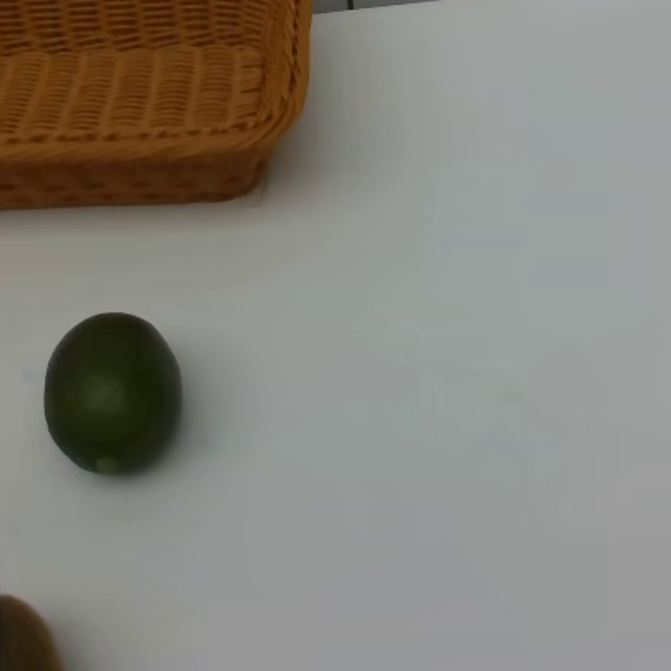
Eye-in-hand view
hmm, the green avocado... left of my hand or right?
Left.
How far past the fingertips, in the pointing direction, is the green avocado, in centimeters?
26.1 cm.
